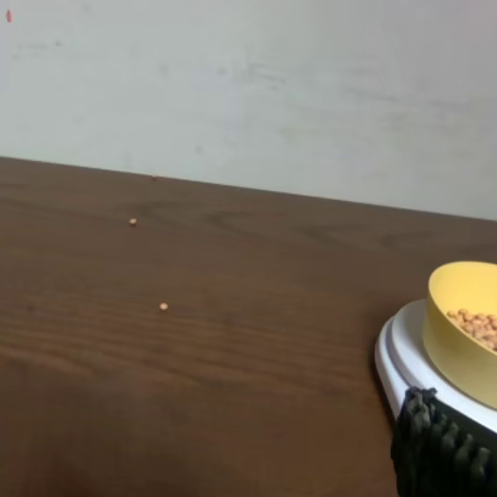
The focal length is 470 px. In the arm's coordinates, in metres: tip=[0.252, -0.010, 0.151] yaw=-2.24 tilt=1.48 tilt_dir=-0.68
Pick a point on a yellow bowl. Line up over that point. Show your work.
Yellow bowl: pixel (494, 377)
Where the gripper would land: below the picture
Gap right in the picture ≈ 0.188 m
Gap up in the picture ≈ 0.130 m
Picture right, in the arm's axes = (cos(yaw), sin(yaw)) = (cos(-2.24), sin(-2.24)) = (-0.620, -0.784)
Picture up, in the arm's axes = (-sin(yaw), cos(yaw)) = (0.784, -0.620)
Move = gap right * picture right + gap up * picture up = 0.188 * (-0.620, -0.784) + 0.130 * (0.784, -0.620) = (-0.015, -0.228) m
Target = tip + move = (0.252, -0.010) + (-0.015, -0.228) = (0.237, -0.238) m
Distance to move = sqrt((-0.015)^2 + (-0.228)^2) = 0.228 m
Lined up before moving (within 0.02 m)? 0.228 >= 0.02, so no
